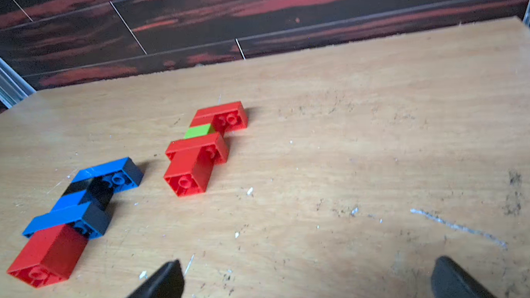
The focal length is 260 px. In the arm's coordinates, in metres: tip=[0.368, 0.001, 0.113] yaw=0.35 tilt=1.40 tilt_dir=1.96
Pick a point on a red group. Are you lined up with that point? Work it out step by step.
Red group: at (203, 149)
Spot straight below the gripper: below the image
Gap right in the image ≈ -0.131 m
Gap up in the image ≈ 0.172 m
Image right, in the arm's axes = (cos(yaw), sin(yaw)) = (cos(0.35), sin(0.35)) = (0.939, 0.343)
Image up, in the arm's axes = (-sin(yaw), cos(yaw)) = (-0.343, 0.939)
Move = gap right × image right + gap up × image up = -0.131 × (0.939, 0.343) + 0.172 × (-0.343, 0.939) = (-0.182, 0.117) m
Target = tip + move = (0.368, 0.001) + (-0.182, 0.117) = (0.186, 0.118) m
Distance to move = √((-0.182)² + 0.117²) = 0.216 m
Lined up (within 0.02 m)? 0.216 ≥ 0.02, so no
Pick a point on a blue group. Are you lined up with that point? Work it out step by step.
Blue group: at (86, 205)
Spot straight below the gripper: below the image
Gap right in the image ≈ -0.242 m
Gap up in the image ≈ 0.118 m
Image right, in the arm's axes = (cos(yaw), sin(yaw)) = (cos(0.35), sin(0.35)) = (0.939, 0.343)
Image up, in the arm's axes = (-sin(yaw), cos(yaw)) = (-0.343, 0.939)
Move = gap right × image right + gap up × image up = -0.242 × (0.939, 0.343) + 0.118 × (-0.343, 0.939) = (-0.268, 0.028) m
Target = tip + move = (0.368, 0.001) + (-0.268, 0.028) = (0.100, 0.029) m
Distance to move = √((-0.268)² + 0.028²) = 0.269 m
Lined up (within 0.02 m)? 0.269 ≥ 0.02, so no
